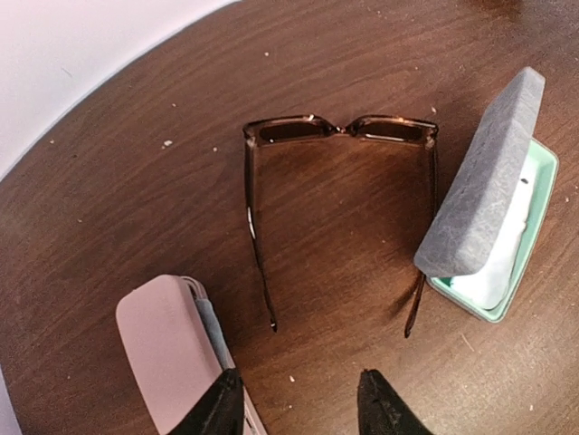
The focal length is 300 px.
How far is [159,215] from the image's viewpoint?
9.92 inches

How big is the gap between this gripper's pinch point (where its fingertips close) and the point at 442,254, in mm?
99

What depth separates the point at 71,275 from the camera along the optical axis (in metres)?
0.251

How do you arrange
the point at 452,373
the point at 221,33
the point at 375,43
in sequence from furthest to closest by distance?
the point at 221,33 → the point at 375,43 → the point at 452,373

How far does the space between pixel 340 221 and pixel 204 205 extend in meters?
0.114

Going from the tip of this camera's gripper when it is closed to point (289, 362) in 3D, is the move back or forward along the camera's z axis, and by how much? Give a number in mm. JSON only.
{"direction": "forward", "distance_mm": 111}

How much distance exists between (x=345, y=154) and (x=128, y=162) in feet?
0.703

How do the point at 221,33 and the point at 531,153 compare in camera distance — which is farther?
the point at 221,33

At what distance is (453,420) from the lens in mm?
173

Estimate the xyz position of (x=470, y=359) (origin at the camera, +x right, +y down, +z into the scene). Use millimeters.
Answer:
(127, 97, 184)

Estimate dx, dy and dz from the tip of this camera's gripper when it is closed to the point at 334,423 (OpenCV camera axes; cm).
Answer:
(2.5, 8.8, 9.4)

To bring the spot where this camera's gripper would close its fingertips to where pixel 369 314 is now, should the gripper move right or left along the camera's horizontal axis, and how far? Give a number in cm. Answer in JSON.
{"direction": "right", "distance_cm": 5.0}

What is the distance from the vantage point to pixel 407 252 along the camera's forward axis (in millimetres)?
213

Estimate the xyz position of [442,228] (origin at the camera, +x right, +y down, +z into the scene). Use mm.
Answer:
(86, 1, 166)

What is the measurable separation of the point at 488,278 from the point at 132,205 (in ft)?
1.020

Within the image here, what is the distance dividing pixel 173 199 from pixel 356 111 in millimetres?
180

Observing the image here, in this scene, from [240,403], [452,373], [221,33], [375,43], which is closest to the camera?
[240,403]

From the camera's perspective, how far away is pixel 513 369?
0.575ft

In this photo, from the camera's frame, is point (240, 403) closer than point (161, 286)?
Yes

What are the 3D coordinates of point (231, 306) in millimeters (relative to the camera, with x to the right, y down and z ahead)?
(-50, 60, 221)

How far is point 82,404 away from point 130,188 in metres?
0.224

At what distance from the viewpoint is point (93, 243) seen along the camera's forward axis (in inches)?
10.08

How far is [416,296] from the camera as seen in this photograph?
204 millimetres

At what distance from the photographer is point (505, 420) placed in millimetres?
164

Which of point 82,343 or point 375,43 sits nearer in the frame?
point 82,343

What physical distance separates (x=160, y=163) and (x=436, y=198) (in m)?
0.247

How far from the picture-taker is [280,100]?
26.6cm
